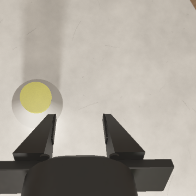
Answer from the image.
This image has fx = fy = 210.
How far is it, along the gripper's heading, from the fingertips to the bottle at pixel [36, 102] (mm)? 45 mm
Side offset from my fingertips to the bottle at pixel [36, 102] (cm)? Left: 4.2 cm
